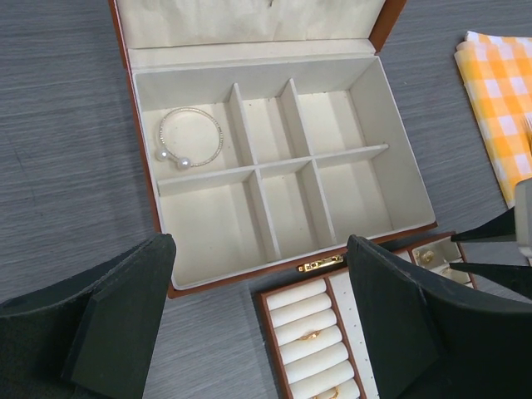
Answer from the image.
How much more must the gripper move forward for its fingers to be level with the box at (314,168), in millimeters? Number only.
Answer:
124
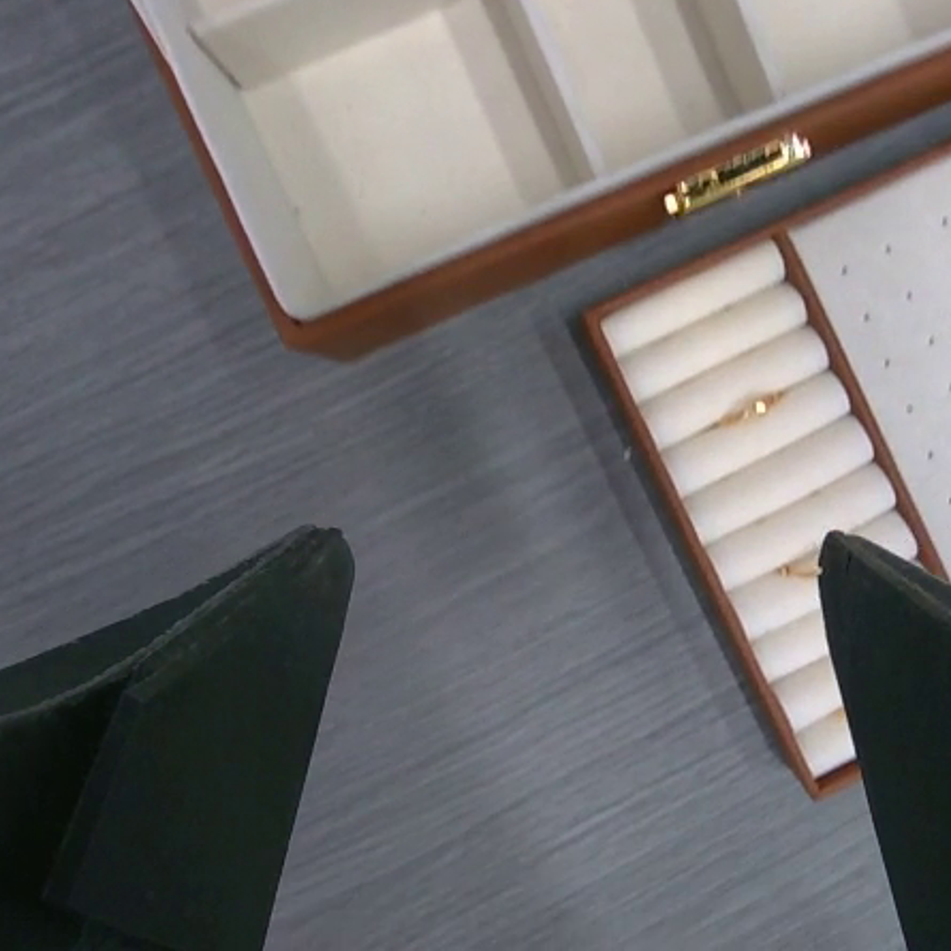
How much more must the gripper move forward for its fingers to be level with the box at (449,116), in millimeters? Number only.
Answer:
150
